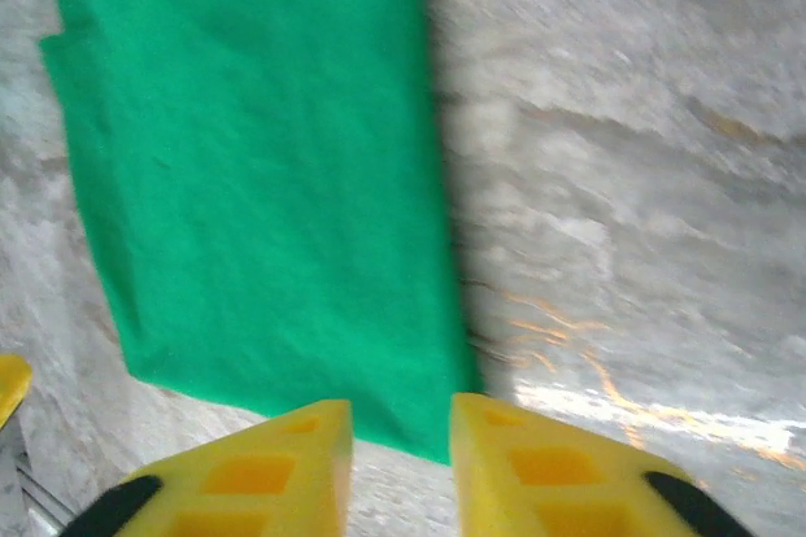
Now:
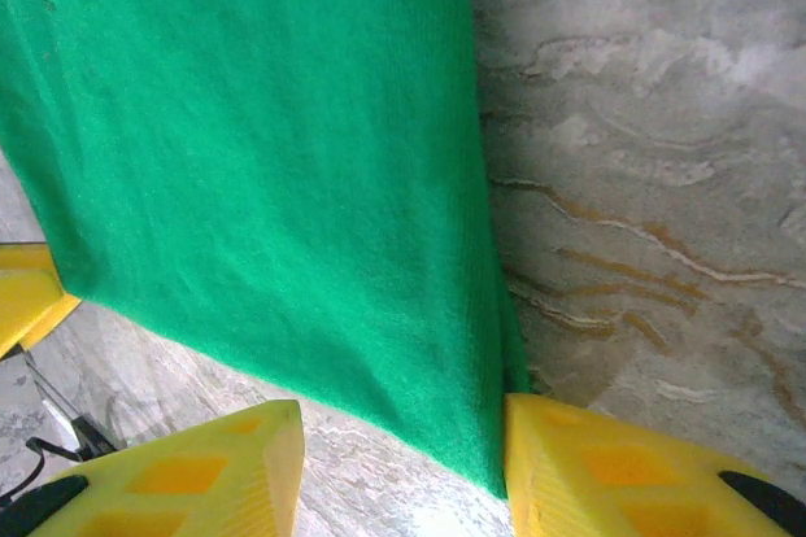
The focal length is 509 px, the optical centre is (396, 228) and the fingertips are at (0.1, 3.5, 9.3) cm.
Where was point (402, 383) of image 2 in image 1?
[409, 407]
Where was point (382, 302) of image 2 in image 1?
[396, 354]
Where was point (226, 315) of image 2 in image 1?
[279, 378]
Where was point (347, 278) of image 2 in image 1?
[372, 340]
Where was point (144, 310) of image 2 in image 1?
[204, 382]
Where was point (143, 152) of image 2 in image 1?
[226, 264]
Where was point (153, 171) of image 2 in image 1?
[234, 277]
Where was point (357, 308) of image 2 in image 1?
[378, 360]
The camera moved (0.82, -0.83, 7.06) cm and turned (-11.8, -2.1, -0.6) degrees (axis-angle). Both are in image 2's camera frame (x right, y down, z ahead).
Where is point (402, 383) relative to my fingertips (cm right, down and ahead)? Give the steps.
Match in image 1: (409, 407)
Lens distortion: small
With the camera's turn undone = (409, 407) rotated by (11.8, 2.1, 0.6) degrees = (425, 296)
Shift in y = 296 - 383 = -87 px
Pixels from centre = 296 - 228 = 68 px
Depth = (focal length * move down - pixels from centre * move ahead) / shift = (509 * (-0.83) - 68 * 7.06) / (-87) = (-422.47 - 480.08) / (-87) = -902.55 / (-87) = 10.4 cm
Right of the camera = (x - centre x) * depth / focal length = (402 - 396) * 10.4 / 509 = 0.1 cm
Down from the camera = (y - centre y) * depth / focal length = (383 - 228) * 10.4 / 509 = 3.2 cm
Offset = (right, down, depth) - fingertips = (0.1, 3.2, 10.4) - (0.1, 3.5, 9.3) = (0.0, -0.3, 1.1) cm
Is that point where the fingertips would close? maybe
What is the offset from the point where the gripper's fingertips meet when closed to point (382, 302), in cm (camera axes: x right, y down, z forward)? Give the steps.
Match in image 1: (396, 354)
Lens distortion: small
With the camera's turn undone = (396, 354) rotated by (11.8, 2.1, 0.6) degrees = (414, 247)
Shift in y = 247 - 302 = -55 px
Pixels from centre = 247 - 228 = 19 px
Depth = (focal length * move down - pixels from centre * move ahead) / shift = (509 * (-0.83) - 19 * 7.06) / (-55) = (-422.47 - 134.14) / (-55) = -556.61 / (-55) = 10.1 cm
Right of the camera = (x - centre x) * depth / focal length = (382 - 396) * 10.1 / 509 = -0.3 cm
Down from the camera = (y - centre y) * depth / focal length = (302 - 228) * 10.1 / 509 = 1.5 cm
Offset = (right, down, depth) - fingertips = (-0.3, 1.5, 10.1) - (0.1, 3.5, 9.3) = (-0.4, -2.0, 0.8) cm
Is that point where the fingertips would close? no
